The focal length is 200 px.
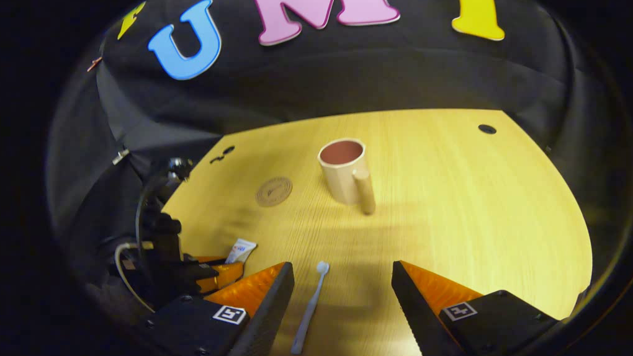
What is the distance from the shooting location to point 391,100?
52.8cm

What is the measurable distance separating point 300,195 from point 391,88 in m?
0.42

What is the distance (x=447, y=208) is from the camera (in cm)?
26.2

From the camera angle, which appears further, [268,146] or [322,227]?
[268,146]

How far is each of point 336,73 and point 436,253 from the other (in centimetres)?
53.0

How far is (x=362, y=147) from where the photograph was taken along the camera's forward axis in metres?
0.29

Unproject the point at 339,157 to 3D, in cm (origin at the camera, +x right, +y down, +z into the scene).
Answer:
(3.9, -3.9, 34.0)

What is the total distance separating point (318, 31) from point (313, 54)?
0.268 ft

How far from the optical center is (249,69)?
0.49 meters

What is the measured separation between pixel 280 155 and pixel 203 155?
0.57 m

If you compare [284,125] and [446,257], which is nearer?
[446,257]

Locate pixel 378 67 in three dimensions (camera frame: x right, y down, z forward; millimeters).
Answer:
(155, -334, 437)

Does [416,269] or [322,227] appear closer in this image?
[416,269]

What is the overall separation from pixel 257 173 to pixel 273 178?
73 millimetres

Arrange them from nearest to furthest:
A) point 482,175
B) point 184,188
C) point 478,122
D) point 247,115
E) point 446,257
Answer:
point 446,257 → point 482,175 → point 478,122 → point 184,188 → point 247,115

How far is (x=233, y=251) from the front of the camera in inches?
12.81

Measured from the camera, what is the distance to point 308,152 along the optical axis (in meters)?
0.51

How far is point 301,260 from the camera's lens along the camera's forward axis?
28.3 cm

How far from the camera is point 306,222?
338mm

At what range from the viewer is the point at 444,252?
0.21m

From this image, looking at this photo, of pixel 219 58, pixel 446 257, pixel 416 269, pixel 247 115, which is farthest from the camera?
pixel 247 115

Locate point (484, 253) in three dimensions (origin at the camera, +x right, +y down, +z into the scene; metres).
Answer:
(0.226, 0.121, 0.180)

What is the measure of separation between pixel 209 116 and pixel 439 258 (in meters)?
0.87
